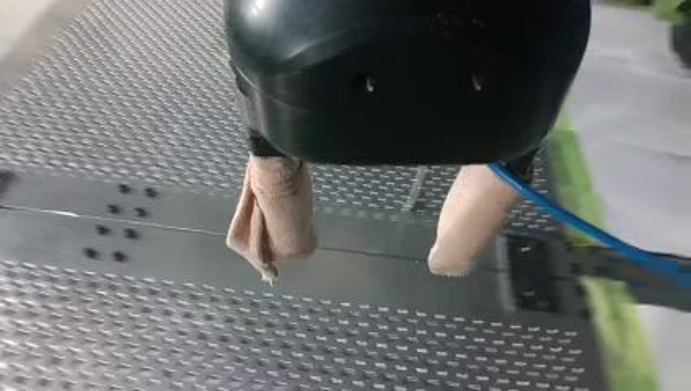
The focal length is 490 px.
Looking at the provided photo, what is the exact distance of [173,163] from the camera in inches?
23.86

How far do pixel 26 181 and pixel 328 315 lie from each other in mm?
377

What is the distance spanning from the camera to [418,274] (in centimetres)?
54.5

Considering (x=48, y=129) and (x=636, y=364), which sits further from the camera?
(x=48, y=129)

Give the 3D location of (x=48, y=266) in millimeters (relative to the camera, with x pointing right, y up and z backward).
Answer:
(-304, -56, -499)

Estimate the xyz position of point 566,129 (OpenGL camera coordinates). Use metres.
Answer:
(0.318, 0.120, -0.734)

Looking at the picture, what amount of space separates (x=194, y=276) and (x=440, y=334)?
259 millimetres

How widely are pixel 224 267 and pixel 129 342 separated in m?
0.11

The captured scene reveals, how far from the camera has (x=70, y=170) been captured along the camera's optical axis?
0.58 metres

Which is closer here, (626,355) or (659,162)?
(626,355)

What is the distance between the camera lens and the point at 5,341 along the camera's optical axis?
44.6 cm

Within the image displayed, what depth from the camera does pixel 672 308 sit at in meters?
0.56

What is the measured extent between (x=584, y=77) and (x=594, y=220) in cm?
32.5

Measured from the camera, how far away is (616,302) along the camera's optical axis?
54.8 centimetres

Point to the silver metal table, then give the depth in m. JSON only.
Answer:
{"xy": [163, 342], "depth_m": 0.462}

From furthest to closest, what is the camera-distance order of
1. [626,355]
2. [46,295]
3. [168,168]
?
[168,168] → [626,355] → [46,295]

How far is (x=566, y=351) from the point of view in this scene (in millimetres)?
507

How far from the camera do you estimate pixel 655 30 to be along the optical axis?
972mm
